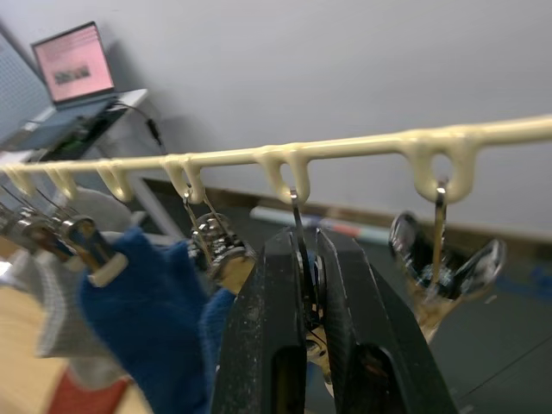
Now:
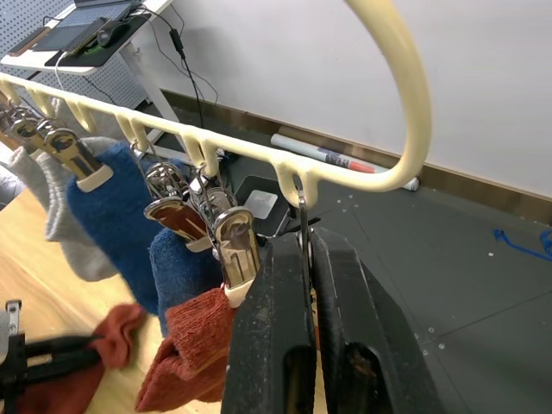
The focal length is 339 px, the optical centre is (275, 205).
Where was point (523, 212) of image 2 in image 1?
[510, 252]
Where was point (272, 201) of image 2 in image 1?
hidden
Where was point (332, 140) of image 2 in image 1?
[311, 207]
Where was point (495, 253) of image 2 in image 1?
[494, 296]
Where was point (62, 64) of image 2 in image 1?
[39, 160]
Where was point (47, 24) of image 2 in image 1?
[23, 127]
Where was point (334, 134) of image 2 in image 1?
[313, 200]
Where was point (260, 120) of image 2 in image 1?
[238, 195]
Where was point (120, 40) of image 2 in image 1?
[97, 134]
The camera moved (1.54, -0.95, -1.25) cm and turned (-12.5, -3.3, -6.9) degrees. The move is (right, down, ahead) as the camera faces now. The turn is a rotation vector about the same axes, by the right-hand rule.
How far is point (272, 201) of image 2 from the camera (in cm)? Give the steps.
Same point in image 1: hidden, so can't triangulate
Estimated depth ≈ 112.8 cm
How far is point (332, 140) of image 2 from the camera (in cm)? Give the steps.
Same point in image 1: (311, 207)
Lens distortion: small
Corrected for the turn = (311, 207) rotated by (12.5, 3.3, 6.9) degrees = (336, 138)
Disparity in x = 336 - 332 = 4 px, too small to triangulate
Estimated depth ≈ 117.1 cm
